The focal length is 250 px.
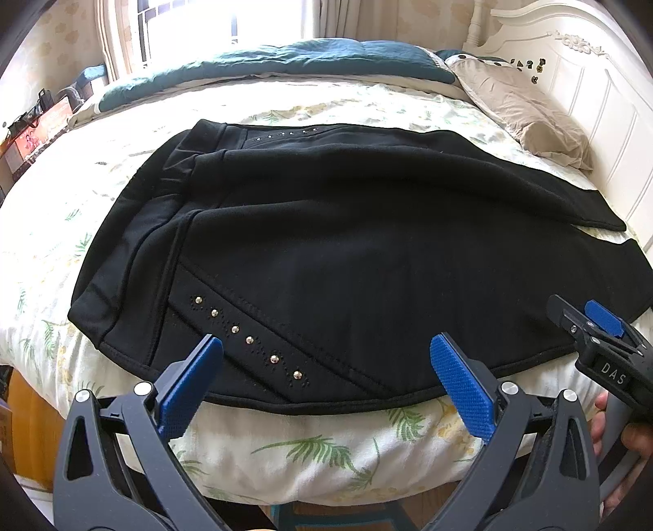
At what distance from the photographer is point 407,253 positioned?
0.591 ft

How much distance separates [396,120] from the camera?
0.39 metres

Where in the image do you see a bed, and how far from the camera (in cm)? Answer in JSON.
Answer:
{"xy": [285, 457], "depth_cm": 11.1}

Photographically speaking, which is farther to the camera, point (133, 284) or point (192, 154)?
point (192, 154)

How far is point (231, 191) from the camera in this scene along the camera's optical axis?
0.21 meters

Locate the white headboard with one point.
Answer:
(591,82)

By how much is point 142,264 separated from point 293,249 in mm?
116

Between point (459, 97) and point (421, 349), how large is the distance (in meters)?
0.83

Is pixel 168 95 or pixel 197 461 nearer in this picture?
pixel 197 461

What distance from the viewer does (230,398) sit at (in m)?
0.12

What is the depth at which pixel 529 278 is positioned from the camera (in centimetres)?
17.2

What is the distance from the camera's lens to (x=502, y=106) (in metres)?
0.45

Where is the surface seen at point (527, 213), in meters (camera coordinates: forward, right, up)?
(0.219, 0.235, 0.059)

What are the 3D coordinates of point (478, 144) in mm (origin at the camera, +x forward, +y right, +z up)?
(369, 284, 223)

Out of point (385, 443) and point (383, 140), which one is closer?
point (385, 443)

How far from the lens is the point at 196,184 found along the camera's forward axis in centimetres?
20.7

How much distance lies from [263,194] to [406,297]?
141mm

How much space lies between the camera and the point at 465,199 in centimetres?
21.7

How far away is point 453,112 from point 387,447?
67.3 cm
